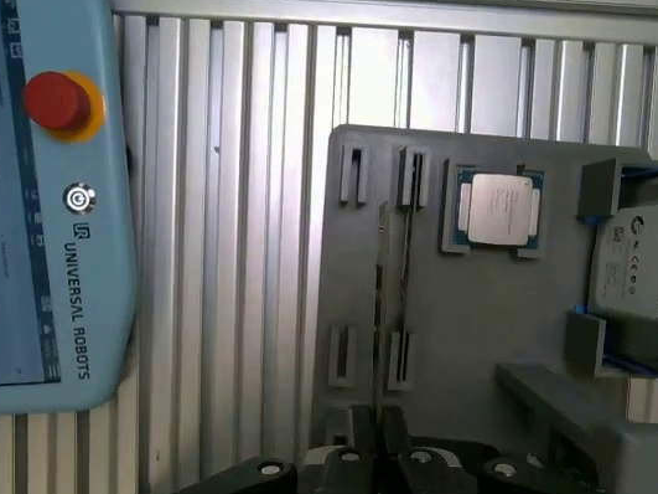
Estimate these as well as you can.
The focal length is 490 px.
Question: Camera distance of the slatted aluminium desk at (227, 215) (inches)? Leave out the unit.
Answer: 12.4

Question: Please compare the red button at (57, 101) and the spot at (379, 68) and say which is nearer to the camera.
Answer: red button at (57, 101)

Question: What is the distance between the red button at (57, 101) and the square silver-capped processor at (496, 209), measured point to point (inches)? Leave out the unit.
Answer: 9.8

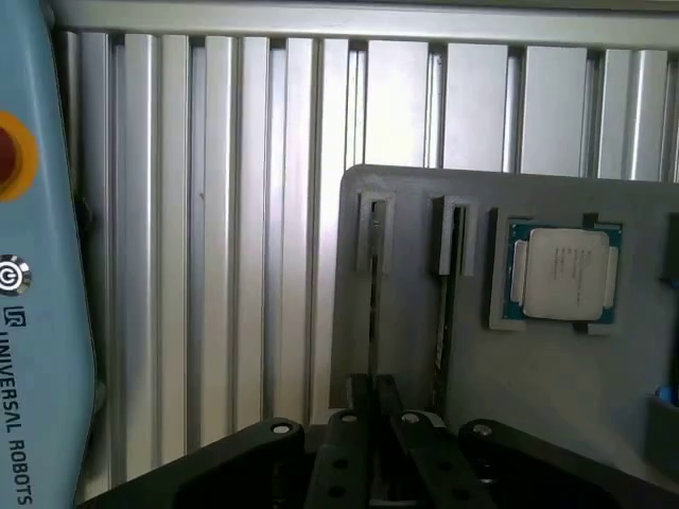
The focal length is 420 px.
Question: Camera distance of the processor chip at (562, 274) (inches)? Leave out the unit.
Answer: 7.6

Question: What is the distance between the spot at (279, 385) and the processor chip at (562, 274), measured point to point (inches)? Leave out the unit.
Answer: 5.9

